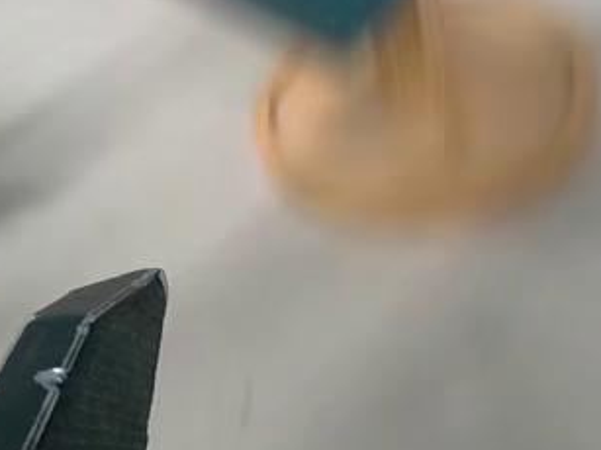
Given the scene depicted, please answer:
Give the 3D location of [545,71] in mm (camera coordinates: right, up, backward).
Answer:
(77, 49, -241)

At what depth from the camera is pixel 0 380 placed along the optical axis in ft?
0.226

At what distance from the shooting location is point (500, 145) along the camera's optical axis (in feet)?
0.737

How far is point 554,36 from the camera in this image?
250 millimetres

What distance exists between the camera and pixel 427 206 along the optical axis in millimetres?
218

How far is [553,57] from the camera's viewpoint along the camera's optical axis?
0.245 meters

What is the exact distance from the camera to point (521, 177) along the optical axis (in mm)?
217

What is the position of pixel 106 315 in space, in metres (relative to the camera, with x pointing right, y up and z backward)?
(-0.020, -0.009, -0.080)

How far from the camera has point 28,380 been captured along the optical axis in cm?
6.9

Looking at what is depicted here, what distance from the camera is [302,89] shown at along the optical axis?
10.42 inches

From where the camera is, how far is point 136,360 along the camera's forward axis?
0.088m

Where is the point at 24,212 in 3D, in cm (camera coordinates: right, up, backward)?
(-9.5, 0.4, -26.8)
